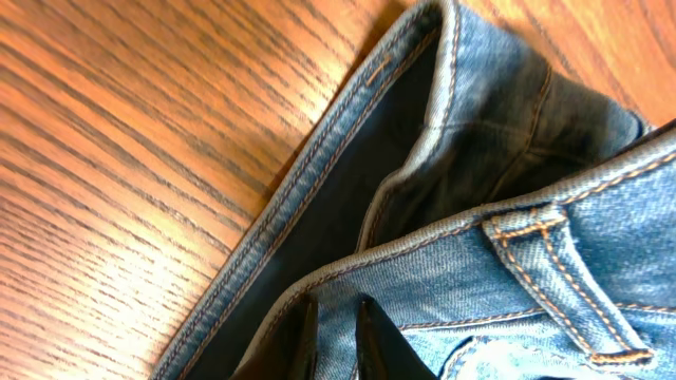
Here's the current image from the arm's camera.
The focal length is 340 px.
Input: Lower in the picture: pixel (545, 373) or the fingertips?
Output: In the picture, pixel (545, 373) appears lower than the fingertips.
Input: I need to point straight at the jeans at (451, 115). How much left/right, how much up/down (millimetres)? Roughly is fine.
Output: Needs 27 millimeters to the right and 53 millimeters up to point at the jeans.
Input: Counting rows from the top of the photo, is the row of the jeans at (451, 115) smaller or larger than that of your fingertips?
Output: The row number is smaller for the jeans at (451, 115).
